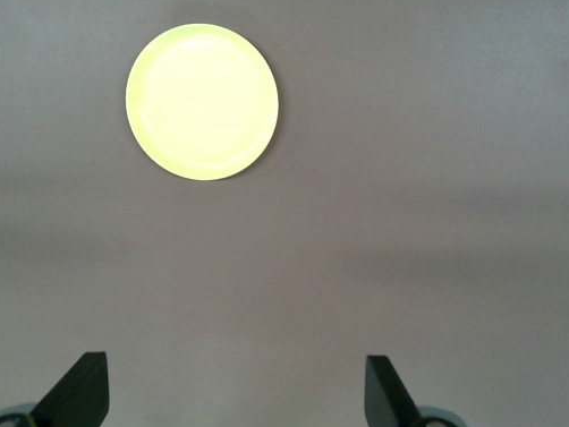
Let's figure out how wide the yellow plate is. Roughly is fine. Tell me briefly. About 7 inches across.
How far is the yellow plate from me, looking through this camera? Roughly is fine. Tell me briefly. 21 inches.
